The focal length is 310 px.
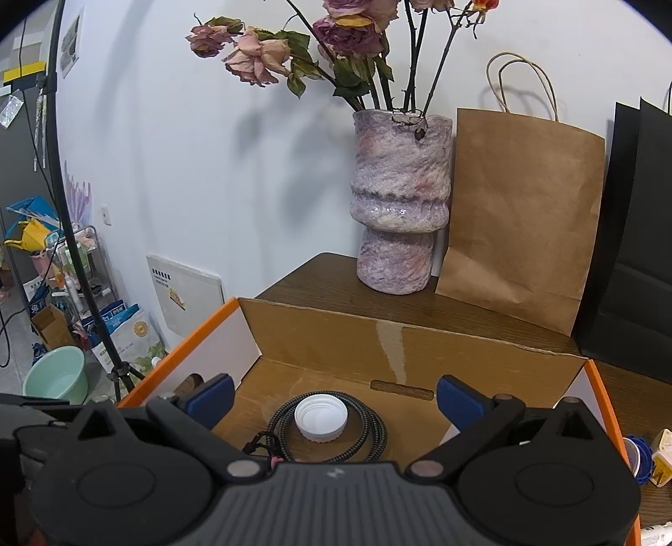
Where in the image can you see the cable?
[363, 437]

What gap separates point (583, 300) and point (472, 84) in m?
0.33

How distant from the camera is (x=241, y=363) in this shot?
0.29m

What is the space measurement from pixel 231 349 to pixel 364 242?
24.3cm

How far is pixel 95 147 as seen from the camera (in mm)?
915

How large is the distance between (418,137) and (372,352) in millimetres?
235

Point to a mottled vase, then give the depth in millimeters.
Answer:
(399, 214), 353 millimeters

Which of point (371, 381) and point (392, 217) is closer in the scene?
point (371, 381)

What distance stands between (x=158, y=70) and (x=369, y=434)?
97.4 cm

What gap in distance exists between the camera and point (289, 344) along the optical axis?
29.5 centimetres

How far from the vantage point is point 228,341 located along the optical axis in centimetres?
27.1

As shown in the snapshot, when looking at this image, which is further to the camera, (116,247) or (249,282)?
(116,247)

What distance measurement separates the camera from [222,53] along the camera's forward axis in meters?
0.48

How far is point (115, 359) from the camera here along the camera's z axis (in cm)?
62.3

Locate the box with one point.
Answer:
[399, 336]

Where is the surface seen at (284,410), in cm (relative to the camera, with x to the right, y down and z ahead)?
(-4.2, 8.6, 24.0)

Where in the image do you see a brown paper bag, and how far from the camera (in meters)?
(521, 219), 0.330 meters

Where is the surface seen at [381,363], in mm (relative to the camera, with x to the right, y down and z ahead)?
(40, 53, 271)

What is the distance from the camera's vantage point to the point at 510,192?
32.9 cm

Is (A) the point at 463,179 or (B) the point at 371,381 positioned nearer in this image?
(B) the point at 371,381

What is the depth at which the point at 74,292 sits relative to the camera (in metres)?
1.12
